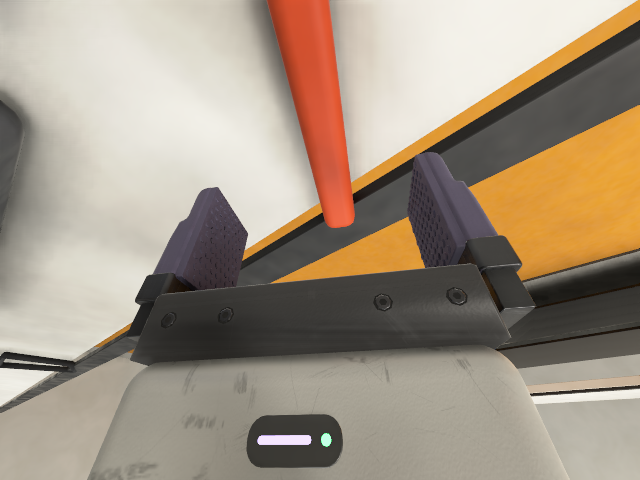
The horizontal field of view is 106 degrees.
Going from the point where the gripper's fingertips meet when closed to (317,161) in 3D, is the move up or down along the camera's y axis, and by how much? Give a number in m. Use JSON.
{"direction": "up", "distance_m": 0.036}

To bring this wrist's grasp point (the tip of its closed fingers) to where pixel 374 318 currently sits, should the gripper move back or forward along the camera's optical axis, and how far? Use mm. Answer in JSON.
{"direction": "back", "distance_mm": 70}

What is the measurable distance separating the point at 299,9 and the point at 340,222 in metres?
0.15

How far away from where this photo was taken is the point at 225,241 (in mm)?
122

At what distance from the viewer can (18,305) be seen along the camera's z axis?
42.6 cm

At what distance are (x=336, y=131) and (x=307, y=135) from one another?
2.0 centimetres

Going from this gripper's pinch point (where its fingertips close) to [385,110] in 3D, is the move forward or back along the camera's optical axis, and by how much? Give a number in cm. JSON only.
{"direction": "forward", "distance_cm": 4.4}

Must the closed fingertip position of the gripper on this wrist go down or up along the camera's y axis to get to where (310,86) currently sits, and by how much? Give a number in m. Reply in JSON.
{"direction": "up", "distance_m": 0.067}

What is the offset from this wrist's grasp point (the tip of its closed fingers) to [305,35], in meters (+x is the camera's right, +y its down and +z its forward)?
(-0.006, -0.081, -0.009)

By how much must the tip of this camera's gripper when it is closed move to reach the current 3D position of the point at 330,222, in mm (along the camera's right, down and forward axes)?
(11, 5, 100)

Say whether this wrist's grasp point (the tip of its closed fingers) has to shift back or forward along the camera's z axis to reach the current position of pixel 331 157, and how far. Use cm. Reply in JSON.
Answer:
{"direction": "forward", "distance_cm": 4.5}

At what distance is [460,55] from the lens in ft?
0.49

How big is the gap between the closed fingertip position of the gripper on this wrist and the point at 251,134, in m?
0.10

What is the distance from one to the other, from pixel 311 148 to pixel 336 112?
0.095 feet

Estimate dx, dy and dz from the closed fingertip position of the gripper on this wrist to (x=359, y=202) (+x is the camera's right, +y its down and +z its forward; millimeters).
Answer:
(37, -13, 92)

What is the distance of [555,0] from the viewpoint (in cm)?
13.0

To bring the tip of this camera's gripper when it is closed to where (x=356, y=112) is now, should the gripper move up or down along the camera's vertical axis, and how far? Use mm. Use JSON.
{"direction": "up", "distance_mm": 70}

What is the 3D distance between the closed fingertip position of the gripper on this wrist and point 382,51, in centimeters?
10.2

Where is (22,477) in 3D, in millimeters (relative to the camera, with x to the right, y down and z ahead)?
(-3351, 2675, 2728)

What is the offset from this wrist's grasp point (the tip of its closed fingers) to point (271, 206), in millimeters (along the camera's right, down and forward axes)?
(-48, -13, 116)
